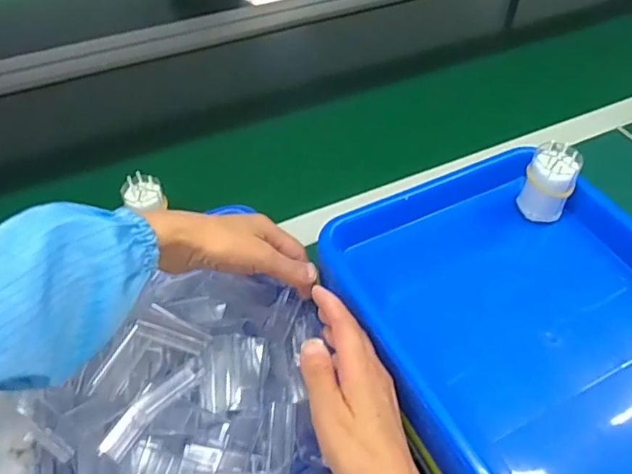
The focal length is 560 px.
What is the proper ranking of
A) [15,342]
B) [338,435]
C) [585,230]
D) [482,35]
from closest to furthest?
[15,342], [338,435], [585,230], [482,35]

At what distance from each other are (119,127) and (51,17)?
1.434 ft

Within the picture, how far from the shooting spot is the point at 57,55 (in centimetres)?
85.8

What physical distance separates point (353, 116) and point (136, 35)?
0.39 m

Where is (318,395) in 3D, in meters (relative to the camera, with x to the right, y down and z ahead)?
(0.002, 0.102, 0.361)

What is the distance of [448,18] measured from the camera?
5.802 feet

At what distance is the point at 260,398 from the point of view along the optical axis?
425mm

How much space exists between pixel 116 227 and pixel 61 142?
1.37 m

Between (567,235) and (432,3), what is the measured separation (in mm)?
1435

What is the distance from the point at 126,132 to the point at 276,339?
1303 millimetres

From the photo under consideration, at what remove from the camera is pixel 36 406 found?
387 millimetres

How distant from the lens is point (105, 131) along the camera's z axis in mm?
1585

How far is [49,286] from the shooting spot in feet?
0.99

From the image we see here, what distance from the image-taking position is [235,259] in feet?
1.32

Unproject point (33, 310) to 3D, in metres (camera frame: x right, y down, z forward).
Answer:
(-0.146, 0.038, 0.292)

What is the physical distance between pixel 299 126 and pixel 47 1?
4.142ft

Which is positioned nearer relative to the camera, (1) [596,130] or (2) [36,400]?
(2) [36,400]

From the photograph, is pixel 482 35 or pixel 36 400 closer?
pixel 36 400

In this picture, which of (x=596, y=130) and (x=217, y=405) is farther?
(x=596, y=130)

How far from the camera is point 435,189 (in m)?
0.50

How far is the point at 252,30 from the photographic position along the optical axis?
96.1 cm

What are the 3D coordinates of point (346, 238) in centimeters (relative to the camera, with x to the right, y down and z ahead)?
(2.6, 0.1, 47.5)

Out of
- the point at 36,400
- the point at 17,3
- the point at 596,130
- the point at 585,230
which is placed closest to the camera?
the point at 36,400
